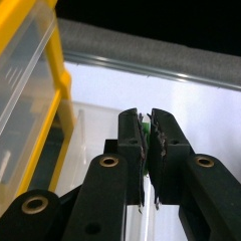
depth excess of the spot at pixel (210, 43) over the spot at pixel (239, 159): 949 mm.
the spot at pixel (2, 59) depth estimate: 103 mm.
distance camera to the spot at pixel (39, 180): 260 mm.
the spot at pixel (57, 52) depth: 172 mm.
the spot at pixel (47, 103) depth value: 186 mm.
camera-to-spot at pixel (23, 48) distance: 114 mm.
